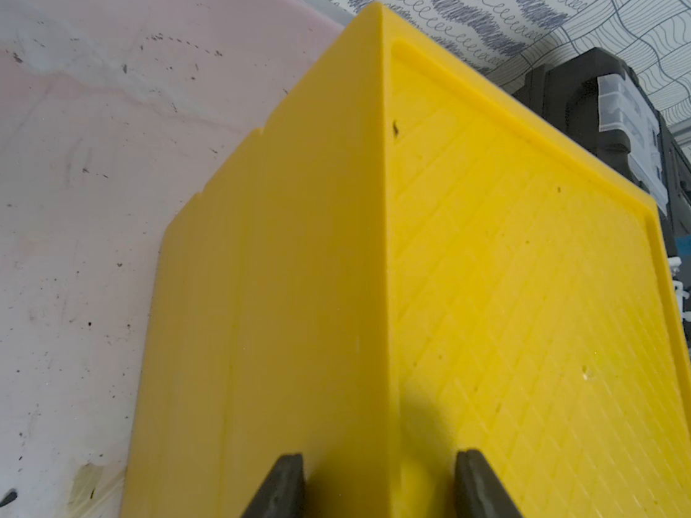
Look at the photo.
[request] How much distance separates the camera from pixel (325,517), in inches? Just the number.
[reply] 3.5
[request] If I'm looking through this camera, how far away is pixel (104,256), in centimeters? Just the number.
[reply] 26.2
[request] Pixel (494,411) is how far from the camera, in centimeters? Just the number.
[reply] 10.7
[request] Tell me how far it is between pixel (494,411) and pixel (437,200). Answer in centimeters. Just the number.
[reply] 5.5
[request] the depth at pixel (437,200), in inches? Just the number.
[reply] 4.5
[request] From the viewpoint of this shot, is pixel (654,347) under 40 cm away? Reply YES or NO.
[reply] YES
